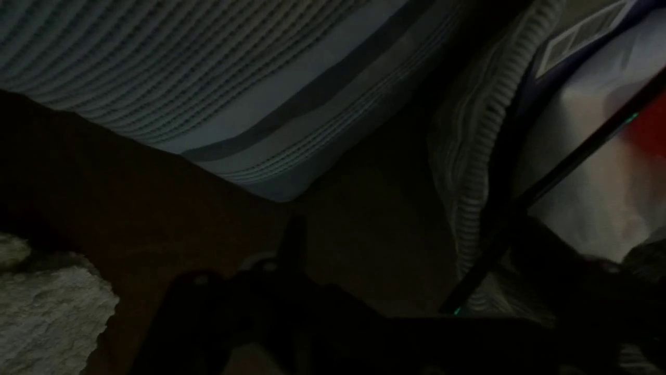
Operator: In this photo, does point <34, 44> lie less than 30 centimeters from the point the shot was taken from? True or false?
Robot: true
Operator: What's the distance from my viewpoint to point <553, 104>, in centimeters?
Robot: about 24.7 centimeters
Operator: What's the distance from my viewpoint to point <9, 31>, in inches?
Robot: about 6.2 inches
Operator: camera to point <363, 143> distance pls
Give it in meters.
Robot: about 0.421 meters
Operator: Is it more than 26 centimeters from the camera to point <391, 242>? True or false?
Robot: true
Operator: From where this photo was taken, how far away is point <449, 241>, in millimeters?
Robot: about 463 millimeters
